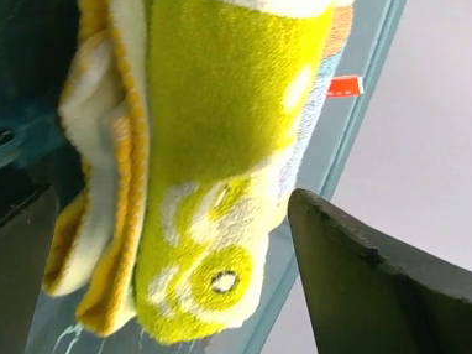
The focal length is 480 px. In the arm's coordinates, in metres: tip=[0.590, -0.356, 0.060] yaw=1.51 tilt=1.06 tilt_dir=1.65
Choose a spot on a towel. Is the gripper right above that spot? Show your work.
Towel: at (224, 19)
Going straight down, the gripper lands at: (168, 203)
Gap right in the picture: about 0.015 m
Gap up in the picture: about 0.058 m
Picture right, in the arm's axes = (cos(yaw), sin(yaw)) = (cos(1.51), sin(1.51)) = (0.061, 0.998)
Picture up, in the arm's axes = (-sin(yaw), cos(yaw)) = (-0.998, 0.061)
Move = gap right * picture right + gap up * picture up = 0.015 * (0.061, 0.998) + 0.058 * (-0.998, 0.061) = (-0.057, 0.019) m
New position = tip + move = (0.590, -0.356) + (-0.057, 0.019) = (0.533, -0.337) m
Length of the move = sqrt((-0.057)^2 + 0.019^2) = 0.060 m
Lined up (within 0.02 m)? 0.060 >= 0.02, so no
